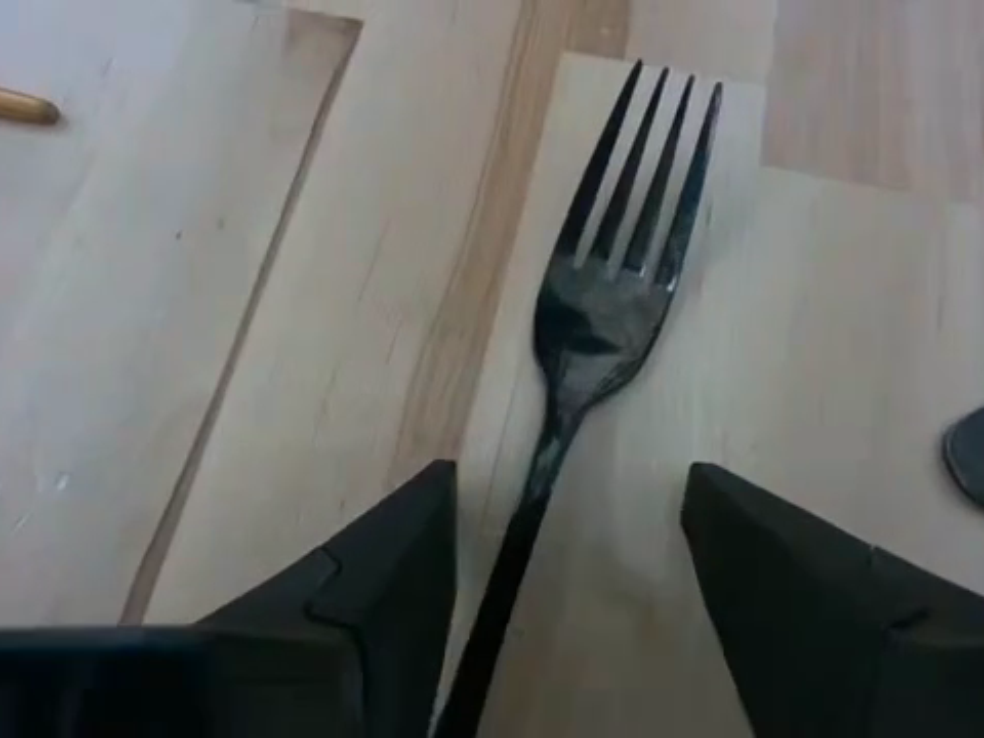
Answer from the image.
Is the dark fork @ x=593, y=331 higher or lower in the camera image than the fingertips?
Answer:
higher
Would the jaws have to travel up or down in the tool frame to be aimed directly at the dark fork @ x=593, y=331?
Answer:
up
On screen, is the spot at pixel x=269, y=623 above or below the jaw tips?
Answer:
below
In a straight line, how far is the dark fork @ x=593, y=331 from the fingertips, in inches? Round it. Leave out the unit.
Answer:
1
